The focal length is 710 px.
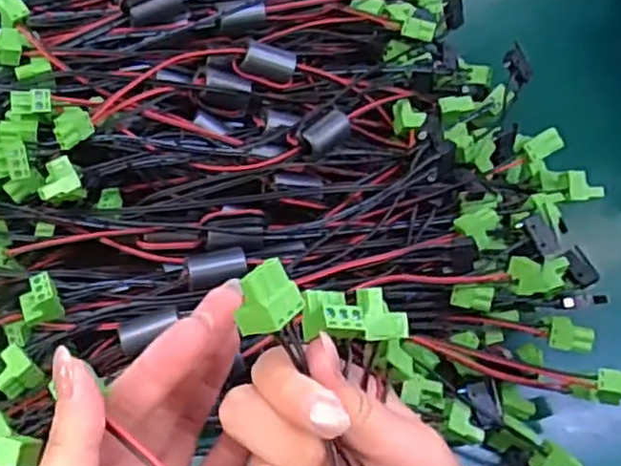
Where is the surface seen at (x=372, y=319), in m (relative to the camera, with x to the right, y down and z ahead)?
(0.018, 0.028, 0.248)

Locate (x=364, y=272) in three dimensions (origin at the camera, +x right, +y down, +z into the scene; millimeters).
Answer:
(23, 19, 365)

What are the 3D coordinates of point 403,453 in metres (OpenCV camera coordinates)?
(0.025, 0.066, 0.228)

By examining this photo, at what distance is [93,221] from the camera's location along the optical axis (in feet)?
1.089

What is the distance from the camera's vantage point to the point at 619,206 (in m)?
0.479

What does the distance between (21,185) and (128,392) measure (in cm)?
14.6

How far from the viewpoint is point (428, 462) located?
23.1 centimetres

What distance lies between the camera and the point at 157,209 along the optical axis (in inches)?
13.69

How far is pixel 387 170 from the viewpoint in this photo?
382mm

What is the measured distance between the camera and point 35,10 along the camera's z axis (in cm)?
39.9

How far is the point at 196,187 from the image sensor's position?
34.8 centimetres

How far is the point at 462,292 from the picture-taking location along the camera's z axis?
355 millimetres

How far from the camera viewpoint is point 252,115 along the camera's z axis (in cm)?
37.3
